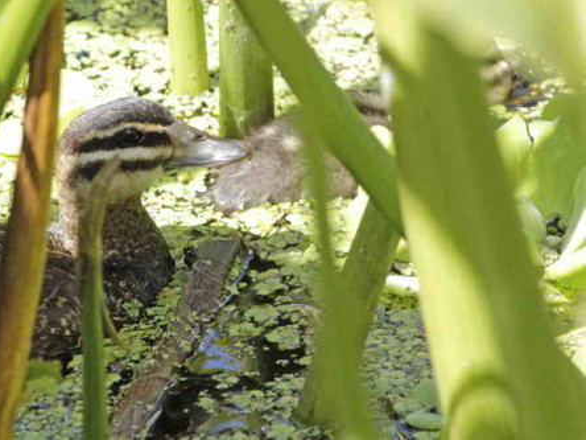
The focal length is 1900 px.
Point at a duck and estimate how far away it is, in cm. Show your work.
Position in the image: (291, 165)
Edges: (211, 194), (512, 65)
Apparent size = √((512 − 211)² + (194 − 65)²) = 327 px
Physical size ≈ 18.1 cm
Distance = focal length × physical size ÷ apparent size = 1900 × 18.1 ÷ 327 = 105.2 cm
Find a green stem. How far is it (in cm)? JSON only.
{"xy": [242, 72], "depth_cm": 104.7}
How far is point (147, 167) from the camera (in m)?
1.015
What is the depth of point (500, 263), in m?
0.494
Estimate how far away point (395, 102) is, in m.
0.493
